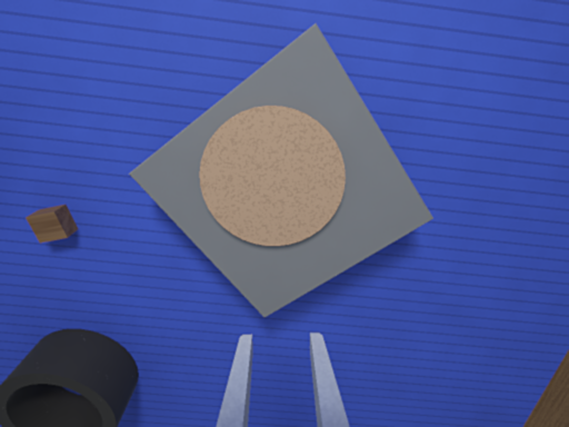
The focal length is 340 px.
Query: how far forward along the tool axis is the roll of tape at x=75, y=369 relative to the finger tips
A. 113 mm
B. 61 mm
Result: A. 113 mm
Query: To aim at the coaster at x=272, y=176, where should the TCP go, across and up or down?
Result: 4 mm to the left, 15 mm up
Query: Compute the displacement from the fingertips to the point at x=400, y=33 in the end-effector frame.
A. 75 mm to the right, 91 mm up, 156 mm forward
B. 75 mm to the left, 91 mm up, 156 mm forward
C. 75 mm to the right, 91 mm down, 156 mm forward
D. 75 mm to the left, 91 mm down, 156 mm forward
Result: A. 75 mm to the right, 91 mm up, 156 mm forward
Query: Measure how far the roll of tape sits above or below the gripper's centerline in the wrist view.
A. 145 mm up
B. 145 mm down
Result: B. 145 mm down
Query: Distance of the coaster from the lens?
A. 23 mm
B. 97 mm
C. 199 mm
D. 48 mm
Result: C. 199 mm
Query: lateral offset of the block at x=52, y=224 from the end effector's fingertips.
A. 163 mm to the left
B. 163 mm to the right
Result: A. 163 mm to the left
